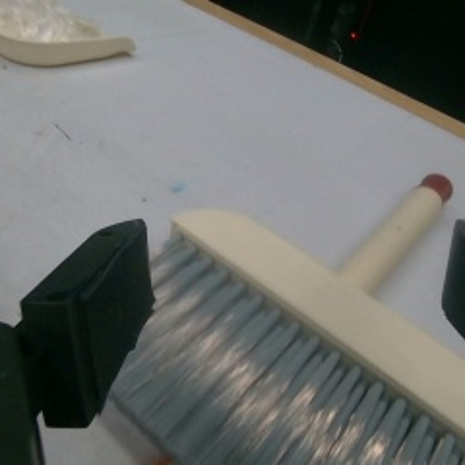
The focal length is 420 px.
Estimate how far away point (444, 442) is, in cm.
14.9
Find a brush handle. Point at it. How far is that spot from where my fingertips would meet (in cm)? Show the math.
Where the fingertips would meet: pixel (297, 264), depth ≈ 11.2 cm
Brush handle: pixel (374, 258), depth ≈ 22.3 cm
Ahead = object depth − fingertip depth = 22.3 − 11.2 = 11.1 cm
Right of the fingertips ≈ 5.0 cm
Down from the fingertips ≈ 0.5 cm
Total distance = √(ahead² + right² + down²) = √(11.1² + 5.0² + 0.5²) = 12.2 cm
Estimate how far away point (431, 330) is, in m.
0.21
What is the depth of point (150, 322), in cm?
16.4
